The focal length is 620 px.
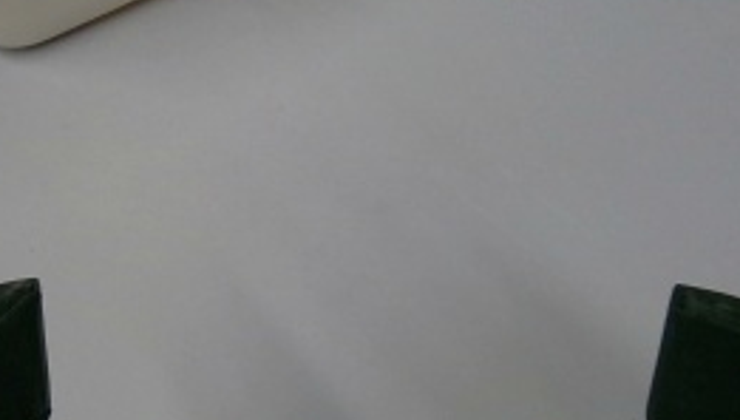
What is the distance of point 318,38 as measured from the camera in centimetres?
32.0

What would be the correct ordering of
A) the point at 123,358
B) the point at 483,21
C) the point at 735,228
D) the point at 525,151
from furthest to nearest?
the point at 483,21 > the point at 525,151 > the point at 735,228 > the point at 123,358

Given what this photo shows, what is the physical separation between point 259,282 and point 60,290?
0.257ft

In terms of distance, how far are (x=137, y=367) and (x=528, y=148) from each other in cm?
17.6

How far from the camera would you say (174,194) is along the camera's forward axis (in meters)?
0.25

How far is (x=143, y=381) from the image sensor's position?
0.654 ft

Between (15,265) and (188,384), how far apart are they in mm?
95

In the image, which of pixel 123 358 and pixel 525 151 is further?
pixel 525 151

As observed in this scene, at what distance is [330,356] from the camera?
8.10 inches

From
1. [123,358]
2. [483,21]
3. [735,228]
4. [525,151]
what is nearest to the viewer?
[123,358]

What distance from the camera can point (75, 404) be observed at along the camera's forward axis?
0.20 meters

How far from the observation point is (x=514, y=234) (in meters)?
0.24

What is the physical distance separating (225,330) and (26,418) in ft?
0.48

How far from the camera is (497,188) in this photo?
0.25 m

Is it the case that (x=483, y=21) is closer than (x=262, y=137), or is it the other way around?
(x=262, y=137)

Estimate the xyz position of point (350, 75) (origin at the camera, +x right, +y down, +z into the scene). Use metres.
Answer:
(-0.010, -0.064, 0.299)

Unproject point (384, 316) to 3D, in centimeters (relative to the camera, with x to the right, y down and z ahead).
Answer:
(0.4, 3.7, 21.6)

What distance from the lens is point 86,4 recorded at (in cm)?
31.8

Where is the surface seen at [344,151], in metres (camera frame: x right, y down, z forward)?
(-0.012, -0.025, 0.268)

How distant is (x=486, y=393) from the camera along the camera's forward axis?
0.20m

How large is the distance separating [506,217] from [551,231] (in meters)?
0.02

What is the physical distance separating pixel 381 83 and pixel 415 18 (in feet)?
0.17
